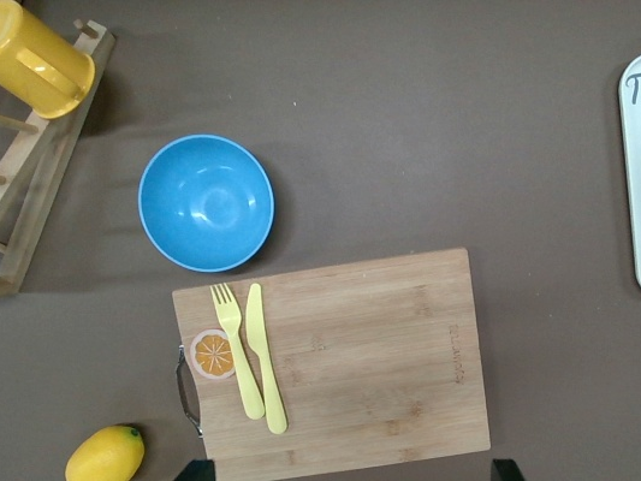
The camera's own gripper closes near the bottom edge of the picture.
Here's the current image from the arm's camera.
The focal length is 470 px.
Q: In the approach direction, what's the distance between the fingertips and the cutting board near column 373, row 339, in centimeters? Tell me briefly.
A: Roughly 35.7 centimeters ahead of the tips.
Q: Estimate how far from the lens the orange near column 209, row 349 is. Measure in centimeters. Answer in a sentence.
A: That's 51.9 centimeters.
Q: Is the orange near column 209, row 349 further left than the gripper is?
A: Yep
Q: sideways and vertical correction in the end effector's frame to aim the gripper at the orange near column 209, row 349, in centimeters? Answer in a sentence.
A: Go 18.4 centimeters left and 3.1 centimeters down.
